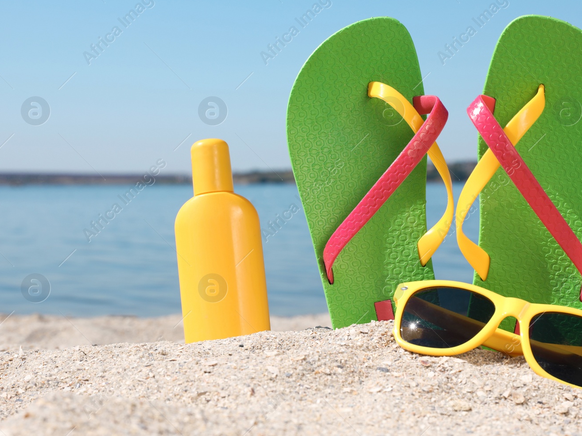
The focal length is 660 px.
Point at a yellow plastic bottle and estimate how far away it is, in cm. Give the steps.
Pixel: (219, 252)
Endpoints: (209, 139), (226, 336)
Apparent span = √((226 - 209)² + (336 - 139)²) = 198 px
Physical span ≈ 12.2 cm
Depth = focal length × physical span / apparent span = 660 × 12.2 / 198 = 40.7 cm
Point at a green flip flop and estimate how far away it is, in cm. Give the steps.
Pixel: (555, 160)
Endpoints: (508, 328), (563, 21)
Apparent span = √((563 - 508)² + (328 - 21)²) = 312 px
Physical span ≈ 21.7 cm
Depth = focal length × physical span / apparent span = 660 × 21.7 / 312 = 45.9 cm
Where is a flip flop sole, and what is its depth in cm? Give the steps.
Pixel: (357, 162)
Endpoints: (353, 24), (365, 321)
Apparent span = √((365 - 353)² + (321 - 24)²) = 297 px
Physical span ≈ 20.9 cm
Depth = focal length × physical span / apparent span = 660 × 20.9 / 297 = 46.4 cm
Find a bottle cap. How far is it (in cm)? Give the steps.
Pixel: (211, 167)
Endpoints: (208, 139), (213, 191)
Apparent span = √((213 - 208)² + (191 - 139)²) = 52 px
Physical span ≈ 3.3 cm
Depth = focal length × physical span / apparent span = 660 × 3.3 / 52 = 41.9 cm
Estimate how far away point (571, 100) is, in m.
0.46
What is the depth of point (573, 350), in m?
0.36
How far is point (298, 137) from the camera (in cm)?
46.3
